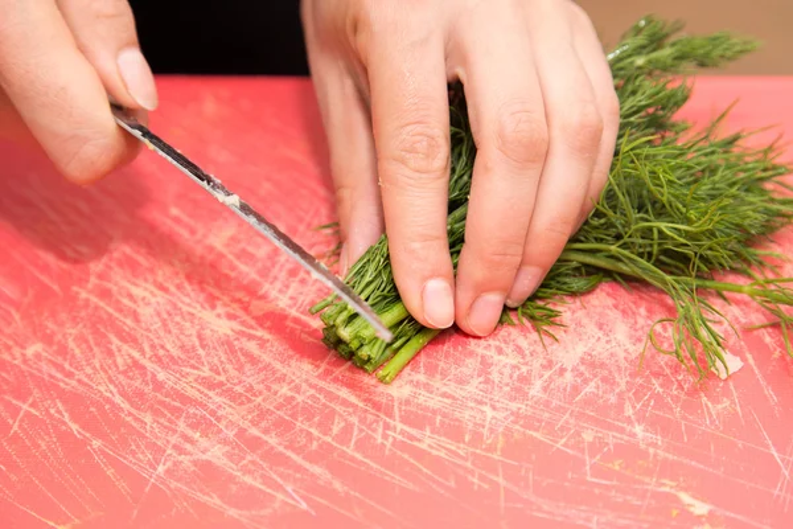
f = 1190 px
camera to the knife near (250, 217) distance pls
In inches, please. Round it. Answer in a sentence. The depth is 13 inches.
